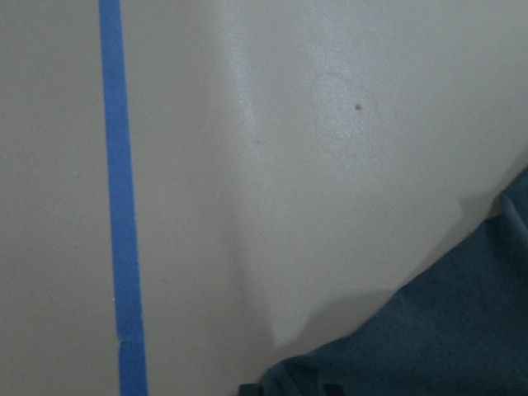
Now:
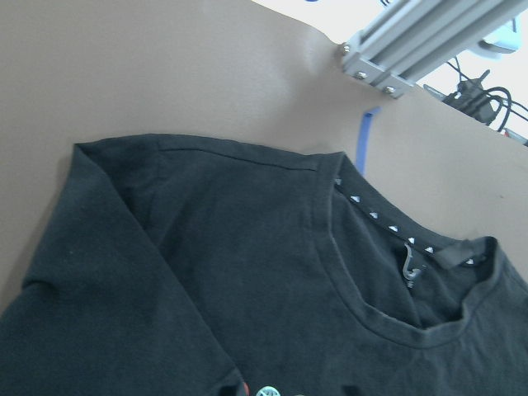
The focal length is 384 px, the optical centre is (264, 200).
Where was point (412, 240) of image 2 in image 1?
out of view
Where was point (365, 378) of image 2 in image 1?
out of view
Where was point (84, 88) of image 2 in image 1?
[467, 125]
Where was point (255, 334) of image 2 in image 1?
out of view
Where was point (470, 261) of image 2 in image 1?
out of view
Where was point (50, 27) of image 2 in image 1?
[409, 75]
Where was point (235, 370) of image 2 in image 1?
out of view
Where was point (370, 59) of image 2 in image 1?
out of view
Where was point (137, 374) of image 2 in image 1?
out of view
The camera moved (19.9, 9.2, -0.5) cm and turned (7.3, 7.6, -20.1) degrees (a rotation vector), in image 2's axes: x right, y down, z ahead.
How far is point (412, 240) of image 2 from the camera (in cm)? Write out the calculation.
Same point in image 1: out of view, so can't triangulate
Depth ≈ 31.8 cm
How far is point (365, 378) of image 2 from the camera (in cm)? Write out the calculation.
Same point in image 1: out of view, so can't triangulate
Depth ≈ 27.0 cm
